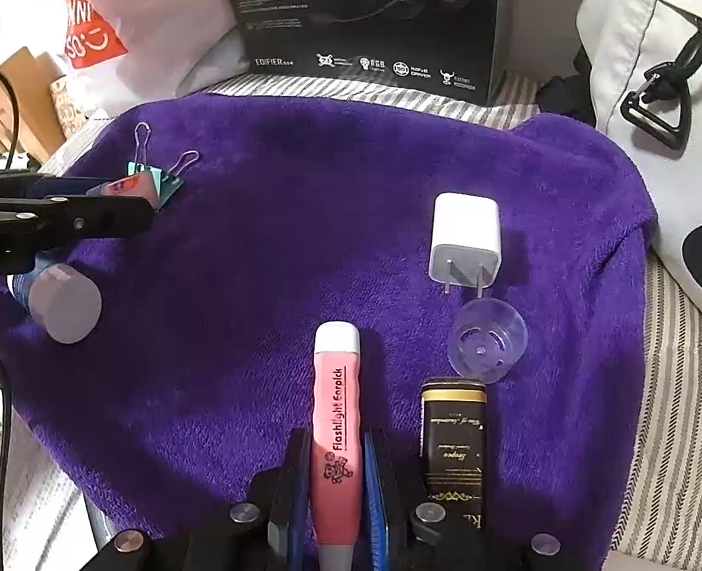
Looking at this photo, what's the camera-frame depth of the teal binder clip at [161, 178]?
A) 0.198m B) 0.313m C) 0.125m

A

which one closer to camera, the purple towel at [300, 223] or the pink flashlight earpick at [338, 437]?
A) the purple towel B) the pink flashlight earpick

B

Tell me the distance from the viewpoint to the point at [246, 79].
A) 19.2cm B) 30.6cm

B

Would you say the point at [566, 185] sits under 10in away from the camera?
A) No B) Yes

B

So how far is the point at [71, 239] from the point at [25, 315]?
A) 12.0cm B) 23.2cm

A

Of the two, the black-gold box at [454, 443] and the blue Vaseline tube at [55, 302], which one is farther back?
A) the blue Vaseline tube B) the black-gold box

A

